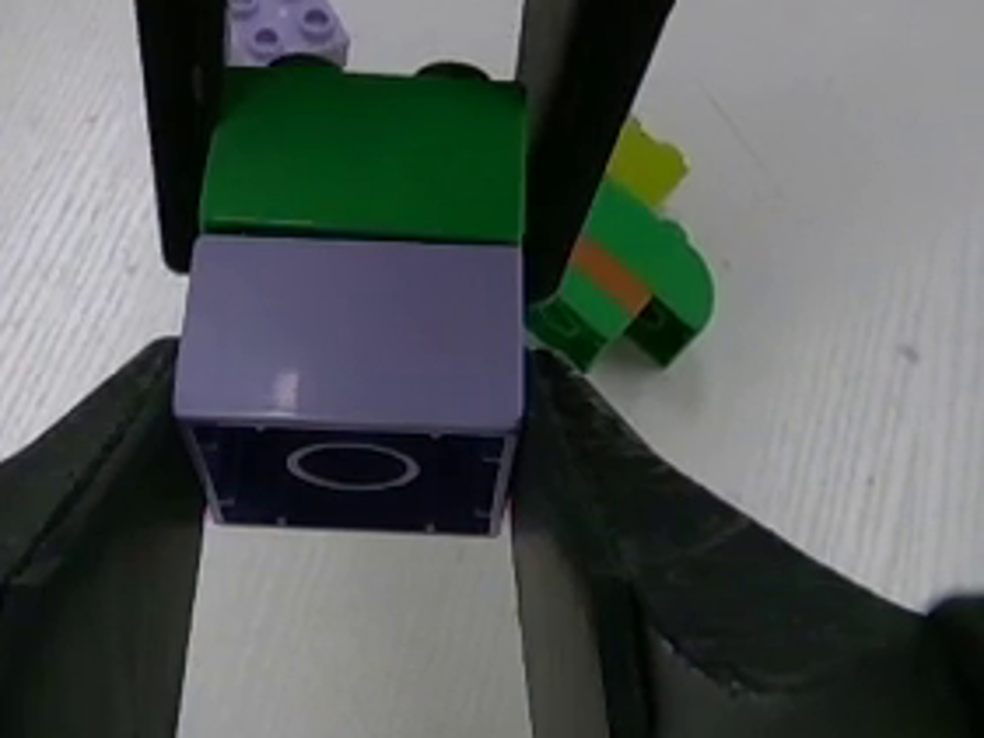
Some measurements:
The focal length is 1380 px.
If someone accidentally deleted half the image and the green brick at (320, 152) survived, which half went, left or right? Right.
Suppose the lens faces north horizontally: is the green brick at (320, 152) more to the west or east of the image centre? West.
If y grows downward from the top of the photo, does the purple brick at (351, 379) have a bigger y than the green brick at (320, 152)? Yes.
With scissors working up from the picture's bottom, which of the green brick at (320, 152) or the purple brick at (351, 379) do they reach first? The purple brick.
